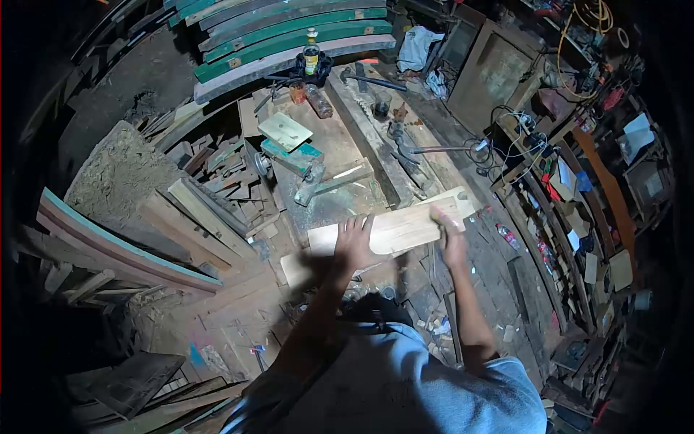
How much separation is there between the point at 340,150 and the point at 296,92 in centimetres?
33.8

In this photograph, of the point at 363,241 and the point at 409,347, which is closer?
the point at 409,347

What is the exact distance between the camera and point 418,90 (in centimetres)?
189.5

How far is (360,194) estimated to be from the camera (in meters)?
0.71

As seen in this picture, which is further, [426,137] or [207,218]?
[207,218]

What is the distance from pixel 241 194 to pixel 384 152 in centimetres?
93.0

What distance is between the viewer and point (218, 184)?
1.01 meters

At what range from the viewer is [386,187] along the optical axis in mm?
655

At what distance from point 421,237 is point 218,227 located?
95.2cm

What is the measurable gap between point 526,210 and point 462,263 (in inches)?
62.98

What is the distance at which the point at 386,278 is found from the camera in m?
1.40

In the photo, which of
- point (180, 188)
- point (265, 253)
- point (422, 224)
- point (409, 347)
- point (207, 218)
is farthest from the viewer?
point (265, 253)

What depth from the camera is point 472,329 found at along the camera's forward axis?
385 mm

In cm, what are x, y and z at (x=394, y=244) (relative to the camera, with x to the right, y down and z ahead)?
(11.8, 8.1, 60.9)

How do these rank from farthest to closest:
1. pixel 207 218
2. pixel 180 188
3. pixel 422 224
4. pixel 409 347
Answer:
1. pixel 207 218
2. pixel 180 188
3. pixel 422 224
4. pixel 409 347

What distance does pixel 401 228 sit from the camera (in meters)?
0.63

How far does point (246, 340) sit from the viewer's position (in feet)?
3.95

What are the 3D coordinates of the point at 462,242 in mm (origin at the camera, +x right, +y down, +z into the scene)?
(305, 75, 558)

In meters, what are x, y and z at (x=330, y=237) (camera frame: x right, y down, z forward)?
(-0.059, 0.060, 0.609)

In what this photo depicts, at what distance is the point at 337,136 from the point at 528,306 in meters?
1.94

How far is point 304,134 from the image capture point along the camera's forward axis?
2.243 feet

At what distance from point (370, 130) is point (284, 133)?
28.5 cm
